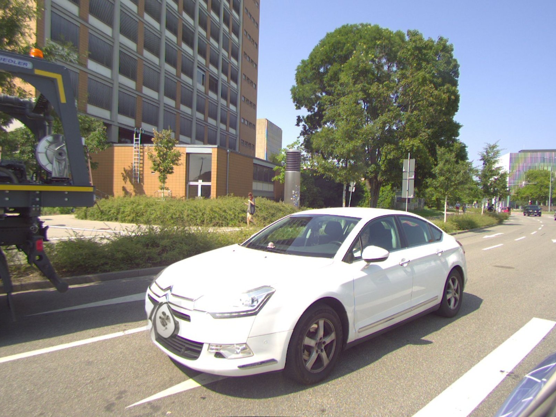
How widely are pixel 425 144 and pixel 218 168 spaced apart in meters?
18.7

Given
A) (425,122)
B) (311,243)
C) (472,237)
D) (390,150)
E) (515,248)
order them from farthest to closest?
(425,122)
(390,150)
(472,237)
(515,248)
(311,243)

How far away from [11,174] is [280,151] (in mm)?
20752

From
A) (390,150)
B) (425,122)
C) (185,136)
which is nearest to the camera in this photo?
(390,150)

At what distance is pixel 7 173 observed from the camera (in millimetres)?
5238

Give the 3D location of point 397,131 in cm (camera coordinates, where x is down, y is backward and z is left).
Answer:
(-693, -3266, -1107)

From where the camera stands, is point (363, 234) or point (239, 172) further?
point (239, 172)

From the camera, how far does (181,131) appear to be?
4129 centimetres

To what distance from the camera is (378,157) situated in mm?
36205

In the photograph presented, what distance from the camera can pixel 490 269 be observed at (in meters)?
8.60

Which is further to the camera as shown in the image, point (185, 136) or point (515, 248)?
point (185, 136)

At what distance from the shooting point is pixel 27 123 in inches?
213

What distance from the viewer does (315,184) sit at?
40.7m

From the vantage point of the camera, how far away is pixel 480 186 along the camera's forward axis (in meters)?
30.7

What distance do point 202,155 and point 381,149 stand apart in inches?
673

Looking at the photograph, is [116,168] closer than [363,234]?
No

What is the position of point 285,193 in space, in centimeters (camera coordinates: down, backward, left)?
(-85, -2048, -40)

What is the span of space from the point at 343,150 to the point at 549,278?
7.14 m

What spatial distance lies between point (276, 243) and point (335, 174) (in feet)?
32.8

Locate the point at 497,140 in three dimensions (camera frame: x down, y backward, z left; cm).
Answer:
(-553, -3022, -1850)

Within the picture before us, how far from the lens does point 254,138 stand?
208ft

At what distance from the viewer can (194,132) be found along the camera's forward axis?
1710 inches

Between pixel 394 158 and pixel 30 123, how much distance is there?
3351cm
